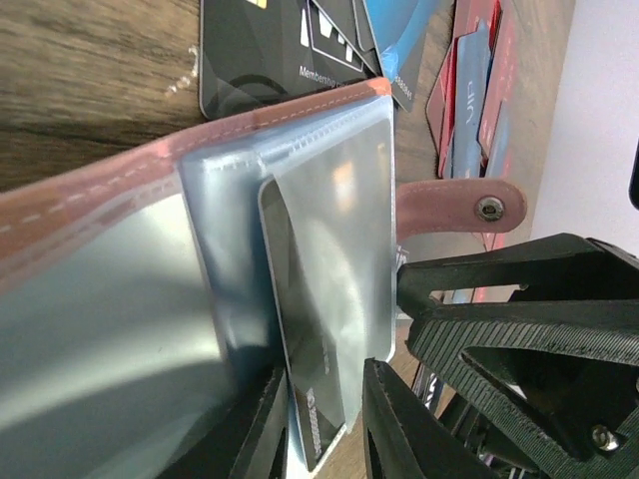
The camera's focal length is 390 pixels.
Someone says the black VIP card at pixel <310, 349> is nearer to the camera than the red VIP card at pixel <504, 60>. Are they right?
Yes.
If the black VIP card at pixel <310, 349> were nudged slightly to the right from the camera's view, would the black VIP card at pixel <310, 349> and the red VIP card at pixel <504, 60> end up closer together or further apart?
Closer together.
To list the black VIP card at pixel <310, 349> ahead of the red VIP card at pixel <504, 60> when naming things across the image from one edge to the other, which edge, right or left, do you begin at?
Left.
If a robot cleared objects in order of distance from the camera, nearest first, would the red VIP card at pixel <504, 60> be cleared before the black VIP card at pixel <310, 349>?
No.
